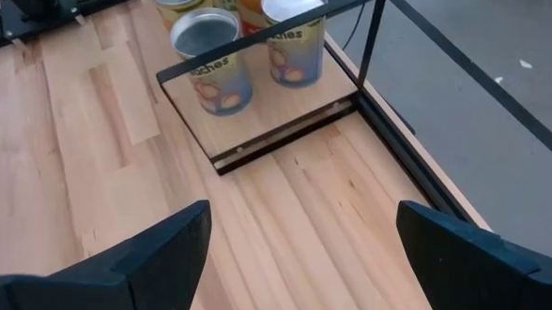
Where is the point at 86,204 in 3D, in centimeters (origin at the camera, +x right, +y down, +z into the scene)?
(-23.7, 6.3, 38.3)

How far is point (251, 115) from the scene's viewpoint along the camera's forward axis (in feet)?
1.21

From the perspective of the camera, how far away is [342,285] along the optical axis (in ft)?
1.05

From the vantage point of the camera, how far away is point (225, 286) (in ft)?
1.07

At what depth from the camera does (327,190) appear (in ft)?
1.21

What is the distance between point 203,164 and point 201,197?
45 millimetres

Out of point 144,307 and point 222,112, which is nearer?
point 144,307

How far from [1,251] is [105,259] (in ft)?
1.40

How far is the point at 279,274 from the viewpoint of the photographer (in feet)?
1.08

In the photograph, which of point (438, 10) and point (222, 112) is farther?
point (438, 10)

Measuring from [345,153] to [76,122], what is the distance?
38.5cm

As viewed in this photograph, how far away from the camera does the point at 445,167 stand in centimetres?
125.2

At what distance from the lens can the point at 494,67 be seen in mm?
1457

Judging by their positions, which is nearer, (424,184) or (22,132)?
(424,184)

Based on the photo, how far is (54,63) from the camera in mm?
503

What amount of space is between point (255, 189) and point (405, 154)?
187mm

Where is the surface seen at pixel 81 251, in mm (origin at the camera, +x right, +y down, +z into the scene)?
(-228, 113, 356)
